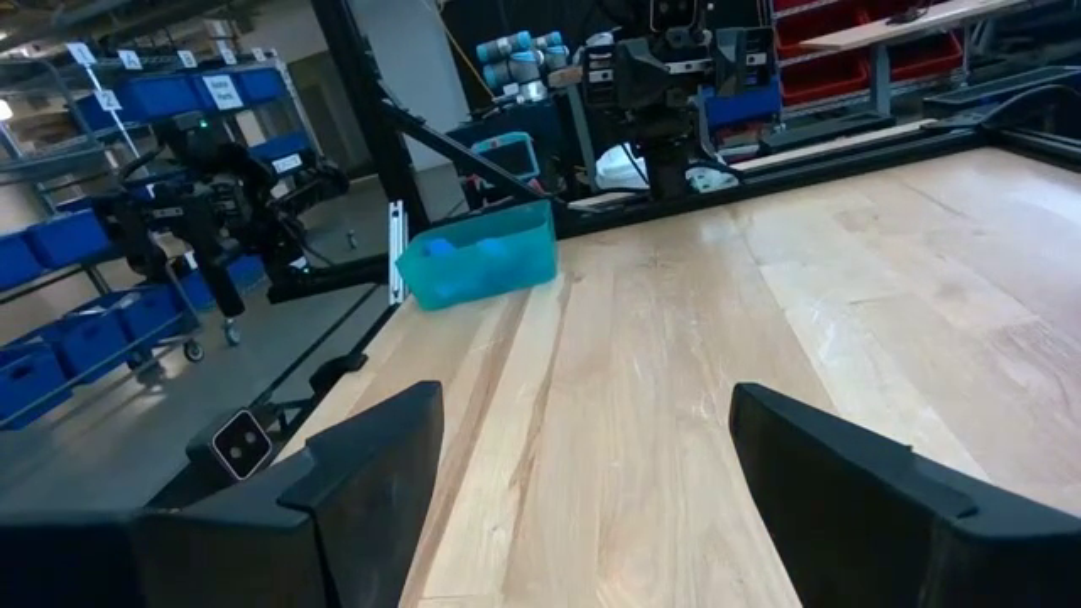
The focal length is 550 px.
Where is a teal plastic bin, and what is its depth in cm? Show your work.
Location: (478, 259)
Edges: (402, 276), (554, 239)
Span in the image = √((554 − 402)² + (276 − 239)²) = 156 px
Physical span ≈ 18.0 cm
Depth = focal length × physical span / span in the image = 550 × 18.0 / 156 = 63.5 cm
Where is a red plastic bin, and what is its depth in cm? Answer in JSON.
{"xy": [828, 76], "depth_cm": 378.4}
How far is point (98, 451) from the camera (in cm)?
227.9
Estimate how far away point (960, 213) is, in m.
0.51
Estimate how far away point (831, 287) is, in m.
0.45
